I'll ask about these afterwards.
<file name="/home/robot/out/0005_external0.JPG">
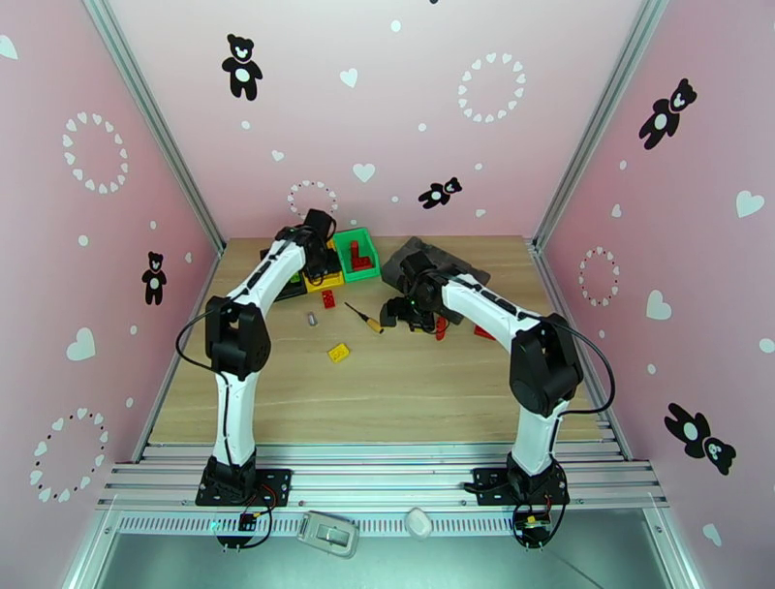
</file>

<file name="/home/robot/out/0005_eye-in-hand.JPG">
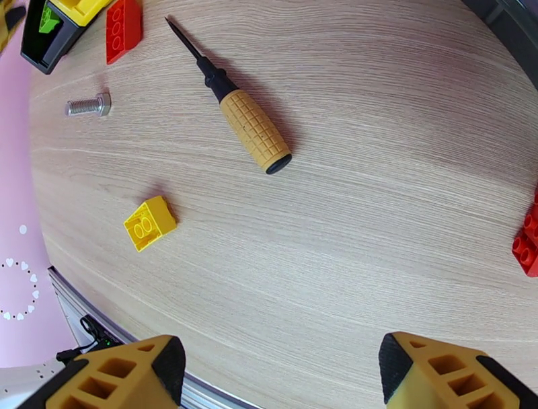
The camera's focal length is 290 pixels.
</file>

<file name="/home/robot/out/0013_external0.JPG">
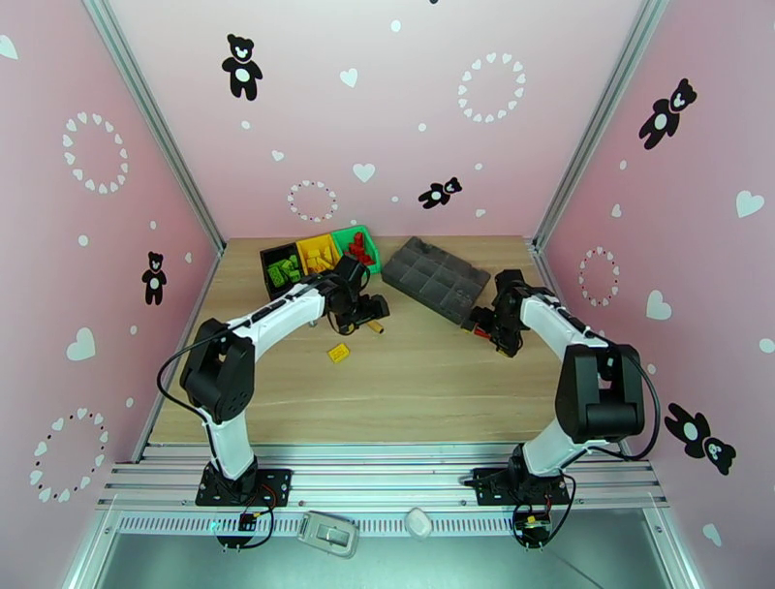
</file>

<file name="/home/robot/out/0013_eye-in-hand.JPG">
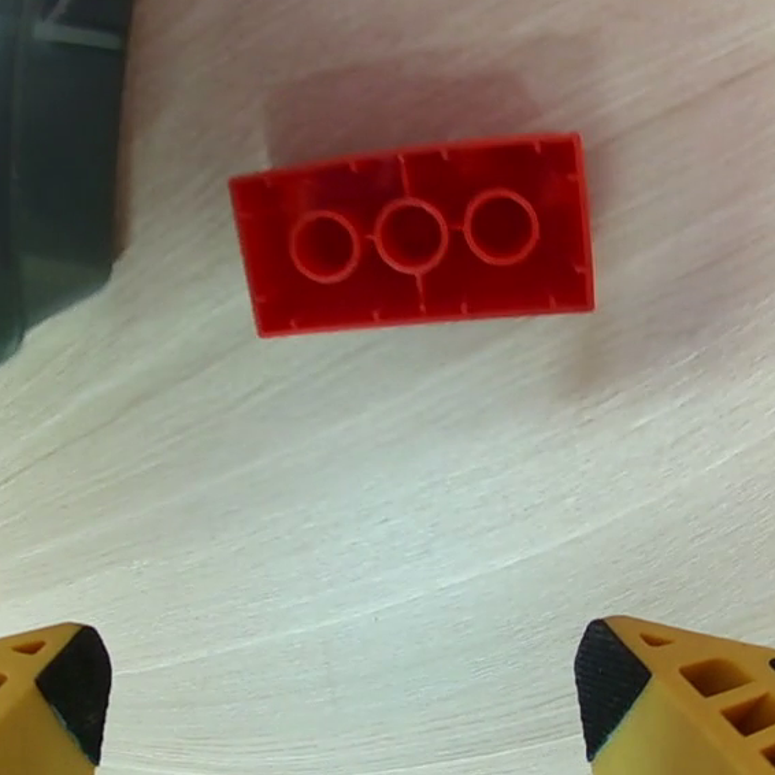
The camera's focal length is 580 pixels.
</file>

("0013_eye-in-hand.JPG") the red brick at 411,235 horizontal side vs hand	right
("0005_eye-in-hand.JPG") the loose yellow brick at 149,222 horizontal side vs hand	left
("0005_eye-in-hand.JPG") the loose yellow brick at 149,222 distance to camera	226 millimeters
